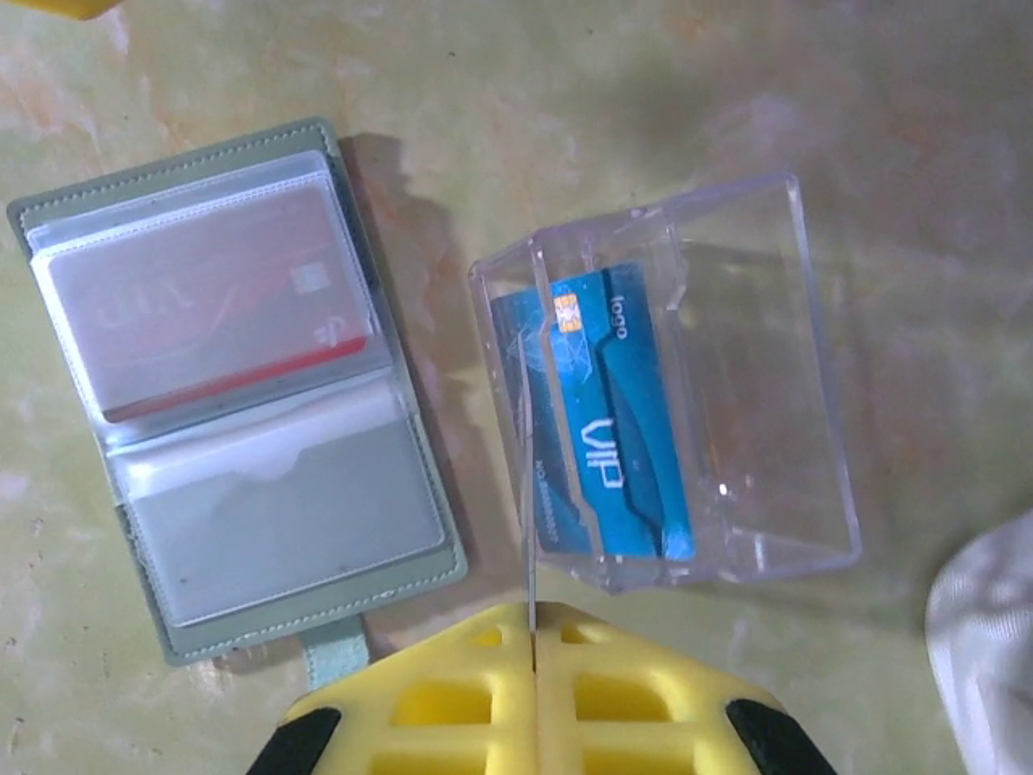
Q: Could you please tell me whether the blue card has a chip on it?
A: Yes, it does.
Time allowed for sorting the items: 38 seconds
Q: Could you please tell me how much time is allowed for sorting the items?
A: 38 seconds
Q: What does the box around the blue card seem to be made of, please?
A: Clear plastic
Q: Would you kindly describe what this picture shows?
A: Yellow gripper jaws hold something thin above a mottled surface, near an open green card wallet and a transparent box with a blue card in it.
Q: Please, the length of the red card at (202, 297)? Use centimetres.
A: Approximately 8.9cm.
